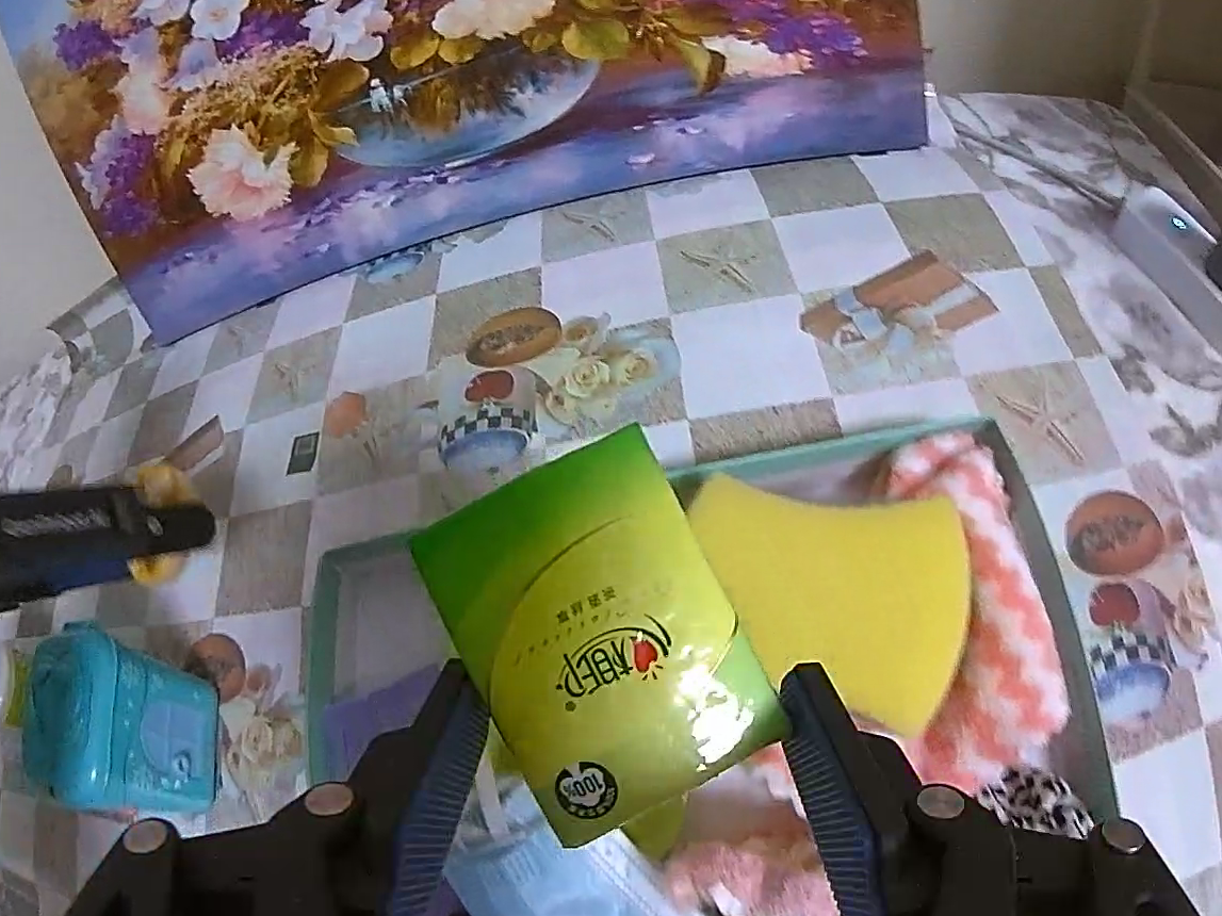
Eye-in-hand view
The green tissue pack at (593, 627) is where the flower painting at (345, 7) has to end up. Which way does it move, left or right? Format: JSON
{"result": "right"}
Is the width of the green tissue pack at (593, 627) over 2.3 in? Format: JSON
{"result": false}
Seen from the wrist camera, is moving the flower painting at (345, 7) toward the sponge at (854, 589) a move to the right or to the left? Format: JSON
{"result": "right"}
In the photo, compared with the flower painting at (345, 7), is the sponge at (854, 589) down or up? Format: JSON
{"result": "down"}
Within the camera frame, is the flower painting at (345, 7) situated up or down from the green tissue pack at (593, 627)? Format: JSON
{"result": "up"}
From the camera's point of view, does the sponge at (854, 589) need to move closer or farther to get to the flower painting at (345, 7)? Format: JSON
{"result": "farther"}
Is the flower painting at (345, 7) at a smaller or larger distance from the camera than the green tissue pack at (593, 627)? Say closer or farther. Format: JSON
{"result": "farther"}
